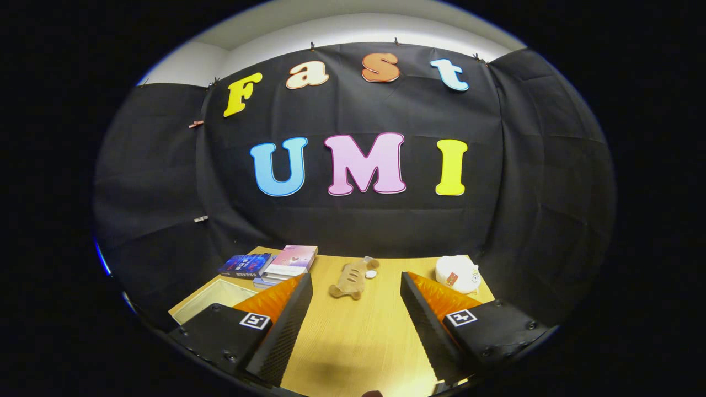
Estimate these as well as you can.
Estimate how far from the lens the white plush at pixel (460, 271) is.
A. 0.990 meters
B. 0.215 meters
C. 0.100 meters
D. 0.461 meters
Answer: D. 0.461 meters
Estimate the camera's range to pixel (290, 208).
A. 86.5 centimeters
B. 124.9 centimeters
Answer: A. 86.5 centimeters
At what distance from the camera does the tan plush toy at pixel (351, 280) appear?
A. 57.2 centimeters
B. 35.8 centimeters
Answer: A. 57.2 centimeters
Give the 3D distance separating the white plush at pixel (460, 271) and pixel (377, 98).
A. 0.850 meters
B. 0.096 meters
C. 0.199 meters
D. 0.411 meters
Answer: A. 0.850 meters
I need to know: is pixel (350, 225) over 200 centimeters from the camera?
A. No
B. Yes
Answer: A. No
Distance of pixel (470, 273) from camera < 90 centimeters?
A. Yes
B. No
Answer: A. Yes
